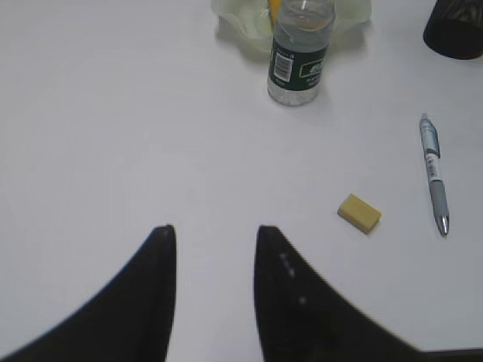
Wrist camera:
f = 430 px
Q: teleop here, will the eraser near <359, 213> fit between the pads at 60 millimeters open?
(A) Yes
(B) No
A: A
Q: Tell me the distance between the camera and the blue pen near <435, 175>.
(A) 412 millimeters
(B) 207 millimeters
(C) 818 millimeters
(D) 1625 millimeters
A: A
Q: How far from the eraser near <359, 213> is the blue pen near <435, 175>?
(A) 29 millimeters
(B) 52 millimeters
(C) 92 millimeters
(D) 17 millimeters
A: C
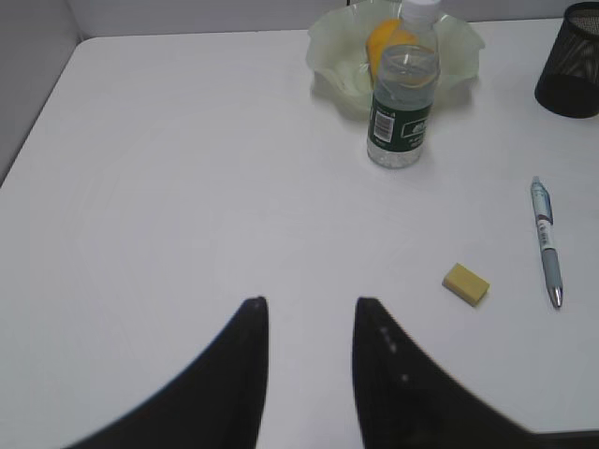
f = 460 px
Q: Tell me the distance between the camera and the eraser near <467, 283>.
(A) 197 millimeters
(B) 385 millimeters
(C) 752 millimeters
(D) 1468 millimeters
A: B
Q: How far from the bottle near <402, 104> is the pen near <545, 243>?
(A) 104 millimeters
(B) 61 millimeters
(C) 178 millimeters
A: C
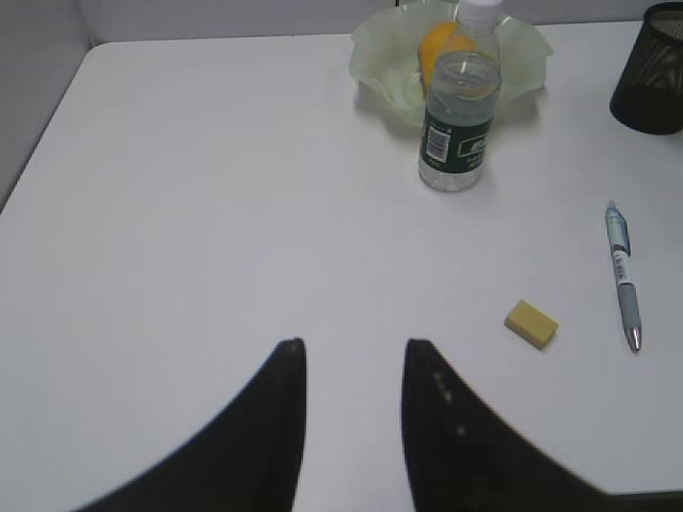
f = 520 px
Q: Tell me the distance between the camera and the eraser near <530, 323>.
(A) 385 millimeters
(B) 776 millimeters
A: A
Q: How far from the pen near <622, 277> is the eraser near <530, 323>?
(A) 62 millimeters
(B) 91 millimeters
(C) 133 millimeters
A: B
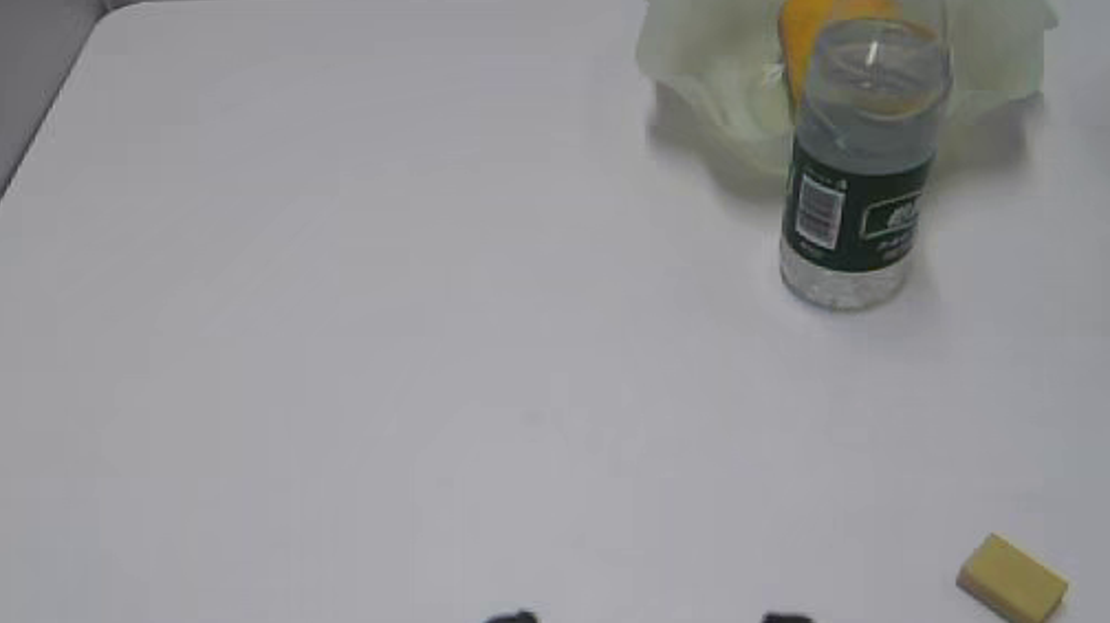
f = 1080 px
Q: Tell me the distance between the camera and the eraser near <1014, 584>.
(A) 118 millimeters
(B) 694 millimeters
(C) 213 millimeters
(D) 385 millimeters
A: D
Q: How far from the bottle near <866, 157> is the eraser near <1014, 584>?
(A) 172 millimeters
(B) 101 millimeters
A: A
